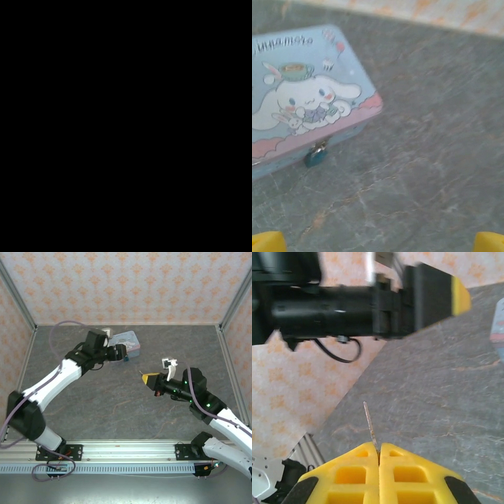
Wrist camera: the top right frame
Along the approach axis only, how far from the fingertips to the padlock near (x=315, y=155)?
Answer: It's 18.9 cm.
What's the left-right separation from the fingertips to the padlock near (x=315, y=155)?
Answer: I'd say 7.4 cm to the left.
